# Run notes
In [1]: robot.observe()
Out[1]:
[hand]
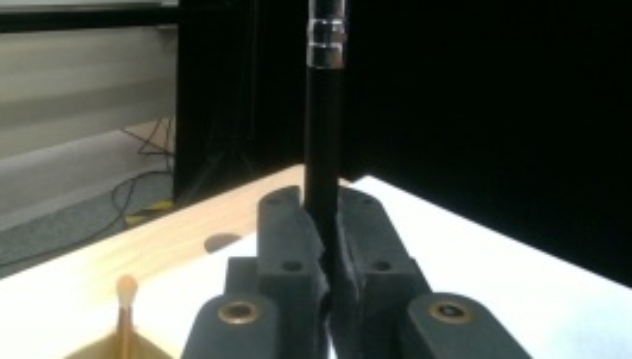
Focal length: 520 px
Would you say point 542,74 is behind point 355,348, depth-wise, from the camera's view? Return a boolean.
true

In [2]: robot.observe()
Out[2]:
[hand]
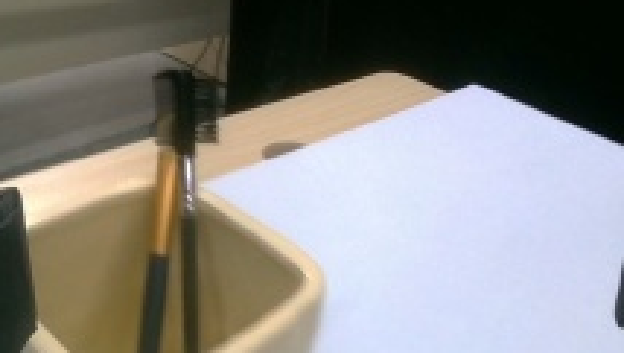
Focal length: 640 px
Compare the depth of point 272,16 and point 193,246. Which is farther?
Point 272,16.

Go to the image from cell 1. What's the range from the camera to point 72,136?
Somewhere near 155.5 centimetres.

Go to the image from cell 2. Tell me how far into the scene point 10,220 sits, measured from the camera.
Around 8.4 centimetres.

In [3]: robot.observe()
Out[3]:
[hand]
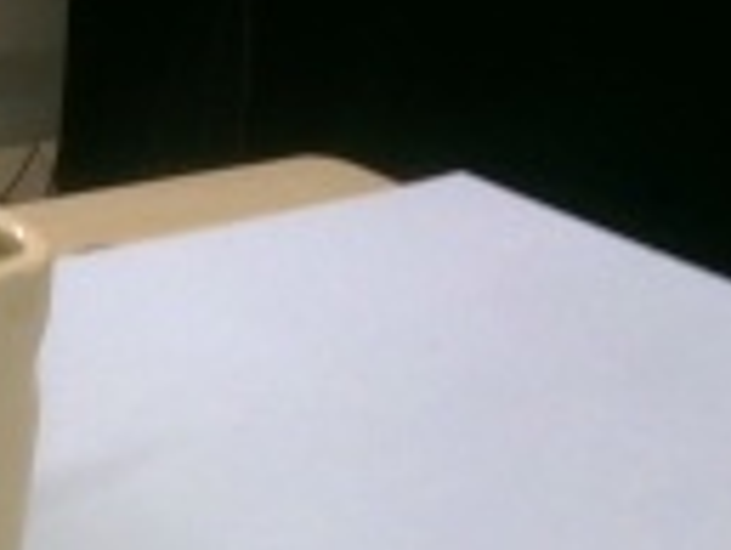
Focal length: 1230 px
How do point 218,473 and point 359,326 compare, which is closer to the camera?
The closer one is point 218,473.

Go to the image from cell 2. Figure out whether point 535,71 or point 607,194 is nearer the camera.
That's point 607,194.

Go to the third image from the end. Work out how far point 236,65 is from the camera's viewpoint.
About 144.1 centimetres.

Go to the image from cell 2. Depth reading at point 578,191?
Point 578,191 sits about 50.0 centimetres away.

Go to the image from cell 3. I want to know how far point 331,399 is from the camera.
Somewhere near 45.6 centimetres.

